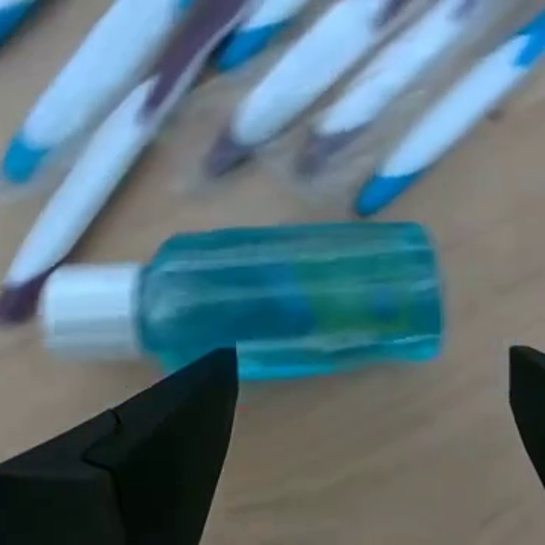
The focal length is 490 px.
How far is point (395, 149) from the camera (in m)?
0.137
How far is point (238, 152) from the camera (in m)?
0.131
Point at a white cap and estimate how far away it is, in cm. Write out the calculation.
Location: (91, 311)
Edges: (40, 311), (135, 311)
Size in the image = 135 - 40 = 95 px
Physical size ≈ 2.2 cm
Distance from the camera = focal length · physical size / size in the image = 490 · 2.2 / 95 = 11.3 cm
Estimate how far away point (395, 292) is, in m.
0.115
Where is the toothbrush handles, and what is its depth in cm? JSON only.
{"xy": [111, 121], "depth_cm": 12.6}
